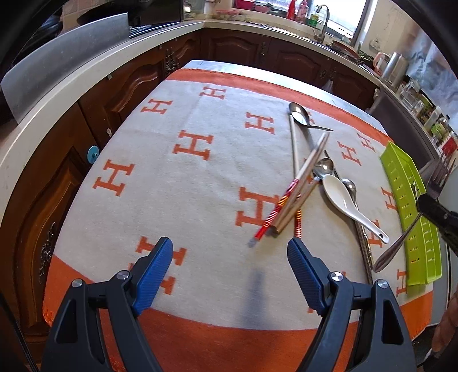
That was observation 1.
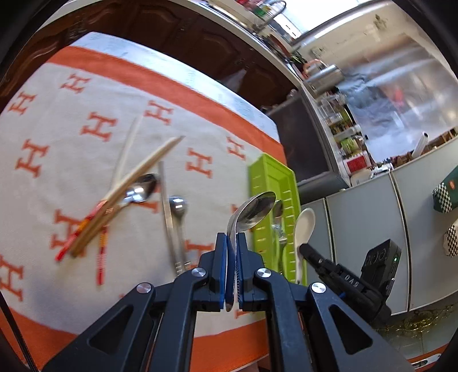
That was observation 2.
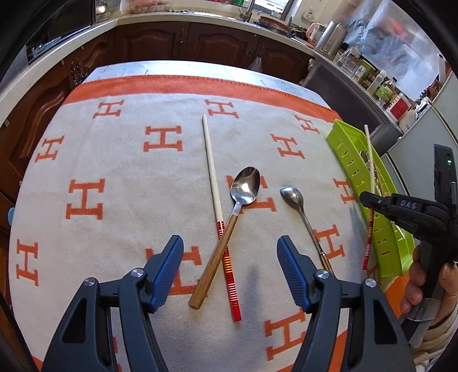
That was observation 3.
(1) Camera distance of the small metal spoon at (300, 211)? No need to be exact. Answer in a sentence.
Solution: Relative to the camera, the small metal spoon at (300, 211) sits at a depth of 0.19 metres.
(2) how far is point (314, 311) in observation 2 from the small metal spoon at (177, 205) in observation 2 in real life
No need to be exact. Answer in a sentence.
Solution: The small metal spoon at (177, 205) in observation 2 and point (314, 311) in observation 2 sit about 0.21 metres from each other.
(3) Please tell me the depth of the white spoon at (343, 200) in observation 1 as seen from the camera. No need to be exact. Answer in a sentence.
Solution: By my estimate, the white spoon at (343, 200) in observation 1 is 0.20 metres from the camera.
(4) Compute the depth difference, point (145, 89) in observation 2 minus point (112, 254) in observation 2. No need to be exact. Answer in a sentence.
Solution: The depth gap between point (112, 254) in observation 2 and the farther point (145, 89) in observation 2 is 0.10 metres.
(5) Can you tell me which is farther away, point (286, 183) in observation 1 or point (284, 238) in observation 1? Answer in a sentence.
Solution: Between point (286, 183) in observation 1 and point (284, 238) in observation 1, the one lying at greater depth is point (286, 183) in observation 1.
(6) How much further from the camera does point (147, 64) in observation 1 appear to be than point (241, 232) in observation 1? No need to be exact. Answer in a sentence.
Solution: The front-to-back separation from point (241, 232) in observation 1 back to point (147, 64) in observation 1 is 0.18 metres.
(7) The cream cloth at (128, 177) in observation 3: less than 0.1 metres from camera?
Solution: no
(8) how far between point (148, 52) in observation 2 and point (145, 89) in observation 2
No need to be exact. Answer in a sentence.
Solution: The 3D distance between point (148, 52) in observation 2 and point (145, 89) in observation 2 comes to 0.16 metres.
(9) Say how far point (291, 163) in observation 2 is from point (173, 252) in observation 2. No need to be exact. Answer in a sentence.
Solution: From point (291, 163) in observation 2 to point (173, 252) in observation 2 it is 0.80 metres.
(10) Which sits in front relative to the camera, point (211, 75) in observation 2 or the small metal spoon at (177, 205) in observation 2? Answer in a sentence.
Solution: Of point (211, 75) in observation 2 and the small metal spoon at (177, 205) in observation 2, the shallower in depth is the small metal spoon at (177, 205) in observation 2.
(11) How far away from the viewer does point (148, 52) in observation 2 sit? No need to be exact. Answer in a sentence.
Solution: Point (148, 52) in observation 2 has a depth from the camera of 0.29 metres.
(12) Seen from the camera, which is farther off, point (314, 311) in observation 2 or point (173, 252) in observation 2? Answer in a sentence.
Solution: Of point (314, 311) in observation 2 and point (173, 252) in observation 2, the one farther from the camera is point (173, 252) in observation 2.
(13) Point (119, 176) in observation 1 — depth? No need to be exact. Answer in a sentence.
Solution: The range from the camera to point (119, 176) in observation 1 is 0.18 metres.
